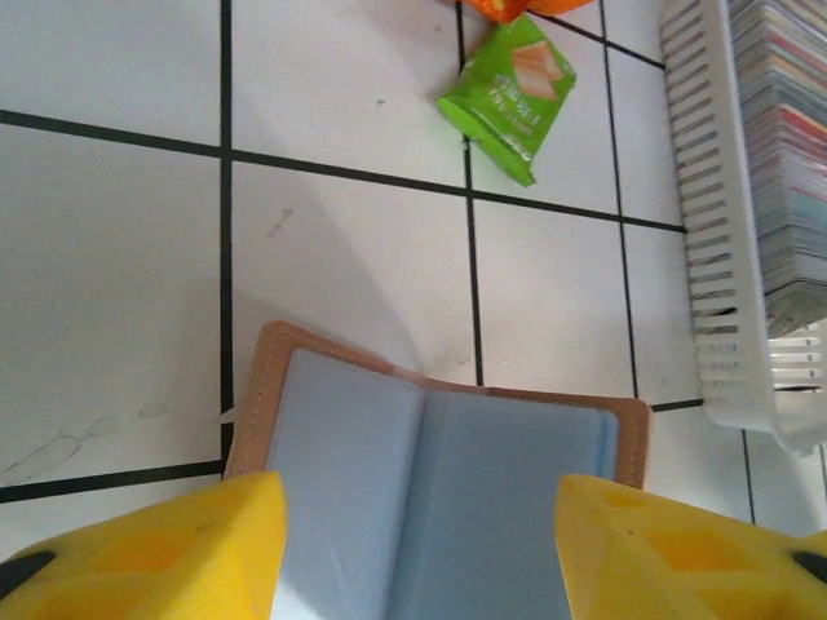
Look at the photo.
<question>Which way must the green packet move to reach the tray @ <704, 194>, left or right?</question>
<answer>right</answer>
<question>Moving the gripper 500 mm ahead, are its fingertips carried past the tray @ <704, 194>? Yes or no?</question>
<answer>yes</answer>
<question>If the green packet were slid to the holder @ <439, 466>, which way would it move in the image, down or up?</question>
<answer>down</answer>
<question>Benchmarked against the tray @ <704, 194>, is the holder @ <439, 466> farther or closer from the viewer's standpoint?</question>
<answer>closer</answer>
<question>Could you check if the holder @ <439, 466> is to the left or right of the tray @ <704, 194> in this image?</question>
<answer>left</answer>
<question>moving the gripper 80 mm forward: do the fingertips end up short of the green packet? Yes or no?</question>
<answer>yes</answer>
